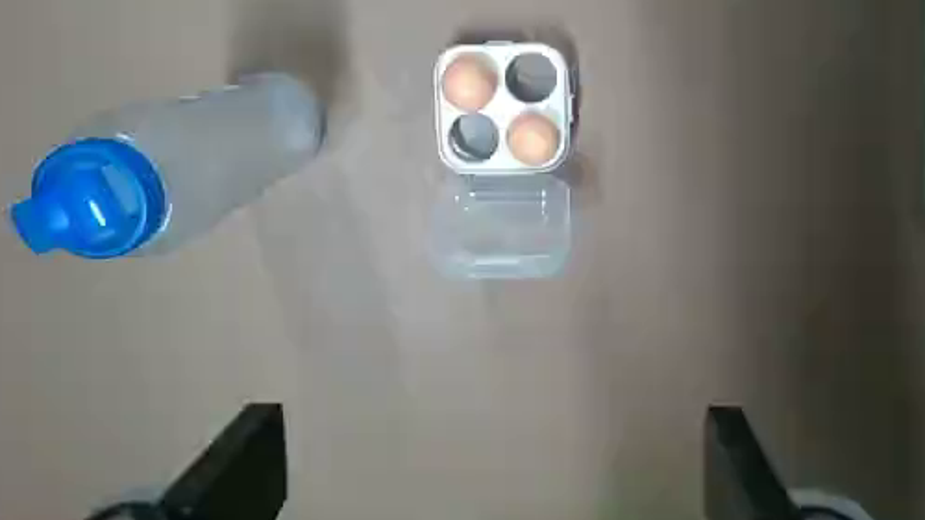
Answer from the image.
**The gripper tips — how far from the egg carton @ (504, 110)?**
About 427 millimeters from the egg carton.

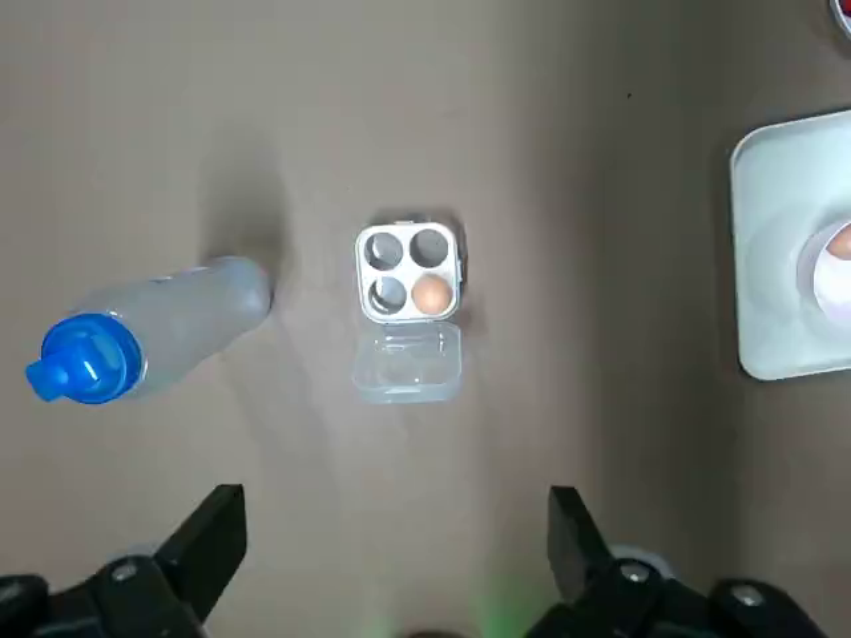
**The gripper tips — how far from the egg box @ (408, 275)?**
About 397 millimeters from the egg box @ (408, 275).

